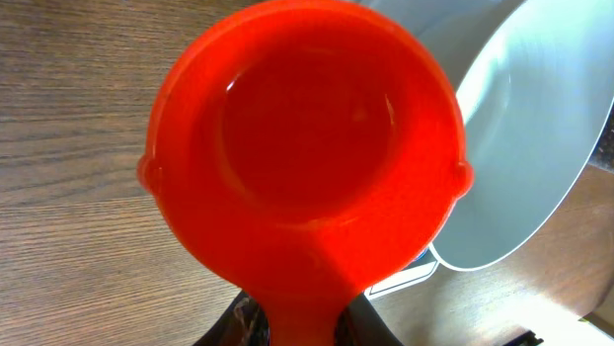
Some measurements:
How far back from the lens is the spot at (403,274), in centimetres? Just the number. 24.6
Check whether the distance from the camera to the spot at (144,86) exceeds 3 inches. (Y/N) Y
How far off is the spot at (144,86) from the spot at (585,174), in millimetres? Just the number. 489
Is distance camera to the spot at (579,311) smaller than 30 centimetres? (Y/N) N
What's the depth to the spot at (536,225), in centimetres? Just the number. 16.2
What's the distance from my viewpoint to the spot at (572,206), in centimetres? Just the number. 40.9
